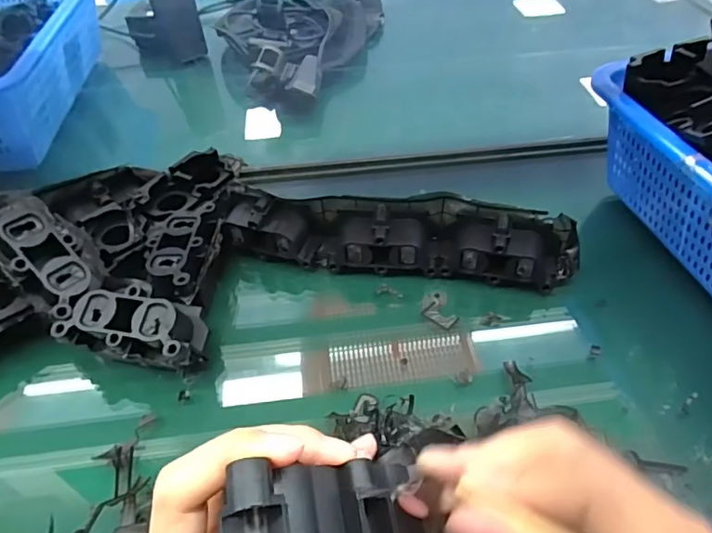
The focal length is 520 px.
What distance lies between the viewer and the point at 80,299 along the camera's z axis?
393 mm

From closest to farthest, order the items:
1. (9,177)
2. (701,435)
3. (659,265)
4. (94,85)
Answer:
(701,435) → (659,265) → (9,177) → (94,85)

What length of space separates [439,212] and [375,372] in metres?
0.396

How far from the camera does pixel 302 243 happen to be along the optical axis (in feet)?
1.551

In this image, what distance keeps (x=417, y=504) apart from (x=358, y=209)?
0.307 metres

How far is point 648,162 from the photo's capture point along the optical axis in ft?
1.446

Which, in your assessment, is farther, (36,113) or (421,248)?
(36,113)

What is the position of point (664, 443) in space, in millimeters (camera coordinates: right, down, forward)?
(282, 162, 465)

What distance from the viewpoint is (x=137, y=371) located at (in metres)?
0.417

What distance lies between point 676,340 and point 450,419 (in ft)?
0.800

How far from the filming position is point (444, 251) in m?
0.464

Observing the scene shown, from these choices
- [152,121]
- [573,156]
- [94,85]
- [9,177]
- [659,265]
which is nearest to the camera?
[659,265]

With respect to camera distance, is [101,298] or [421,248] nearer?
[101,298]

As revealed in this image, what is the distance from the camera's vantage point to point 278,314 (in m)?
1.011

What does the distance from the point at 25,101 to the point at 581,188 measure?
0.594 metres

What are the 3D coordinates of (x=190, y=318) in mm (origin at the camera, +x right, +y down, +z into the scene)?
(-127, 40, 408)

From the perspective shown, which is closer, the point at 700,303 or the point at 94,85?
the point at 700,303

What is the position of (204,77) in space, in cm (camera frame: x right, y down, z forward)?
(-23.6, -29.5, 83.1)

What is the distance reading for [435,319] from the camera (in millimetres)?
434

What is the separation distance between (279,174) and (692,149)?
0.396m

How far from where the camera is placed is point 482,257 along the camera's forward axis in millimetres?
435

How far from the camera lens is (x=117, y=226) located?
476 mm
